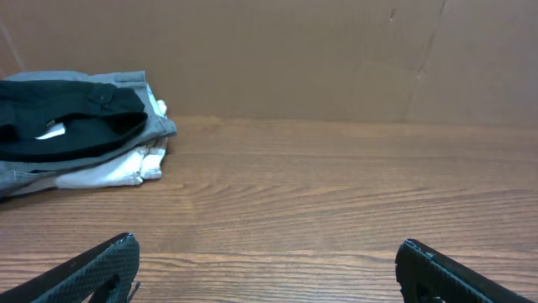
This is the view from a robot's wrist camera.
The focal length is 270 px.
### how far r the fingers from the black garment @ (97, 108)
No need to be exact.
15 inches

